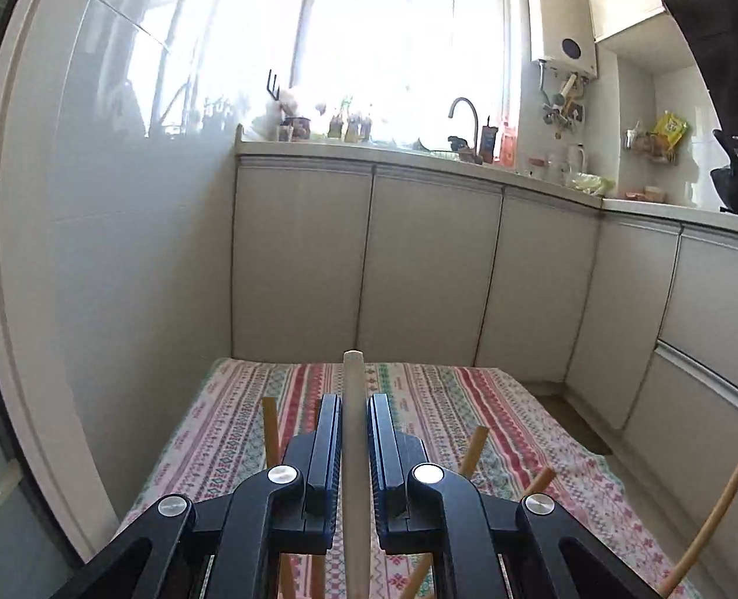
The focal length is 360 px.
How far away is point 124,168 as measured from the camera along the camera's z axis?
16.63 inches

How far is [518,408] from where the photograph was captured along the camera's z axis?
22.64 inches

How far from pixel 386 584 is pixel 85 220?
53.5cm

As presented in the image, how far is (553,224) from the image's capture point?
105.7cm

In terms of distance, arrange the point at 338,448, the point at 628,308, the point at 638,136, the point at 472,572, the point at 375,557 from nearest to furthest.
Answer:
1. the point at 472,572
2. the point at 338,448
3. the point at 375,557
4. the point at 628,308
5. the point at 638,136

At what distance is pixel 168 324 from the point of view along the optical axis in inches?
25.35

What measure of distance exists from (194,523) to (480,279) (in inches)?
43.62

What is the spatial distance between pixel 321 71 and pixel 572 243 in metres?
1.35

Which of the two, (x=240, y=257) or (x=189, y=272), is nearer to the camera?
(x=189, y=272)

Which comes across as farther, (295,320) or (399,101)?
(399,101)

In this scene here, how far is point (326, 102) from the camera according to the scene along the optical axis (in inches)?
58.97

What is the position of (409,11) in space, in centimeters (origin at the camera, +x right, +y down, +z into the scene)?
(22.6, -149.5, 141.8)

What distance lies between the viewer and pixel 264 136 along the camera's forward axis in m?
1.21

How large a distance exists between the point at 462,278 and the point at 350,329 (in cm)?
37.9

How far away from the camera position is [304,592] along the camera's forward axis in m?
0.23

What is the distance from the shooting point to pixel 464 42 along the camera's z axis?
1468mm

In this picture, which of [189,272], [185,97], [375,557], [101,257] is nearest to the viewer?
[375,557]

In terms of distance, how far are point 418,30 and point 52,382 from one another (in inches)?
77.64

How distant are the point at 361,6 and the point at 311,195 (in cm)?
128.4

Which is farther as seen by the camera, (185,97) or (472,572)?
(185,97)

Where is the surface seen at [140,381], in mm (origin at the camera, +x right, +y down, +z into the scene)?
(-401, 142, 531)

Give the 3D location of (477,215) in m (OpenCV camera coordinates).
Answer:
(0.329, -0.255, 1.040)

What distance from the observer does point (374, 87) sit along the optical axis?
1514mm
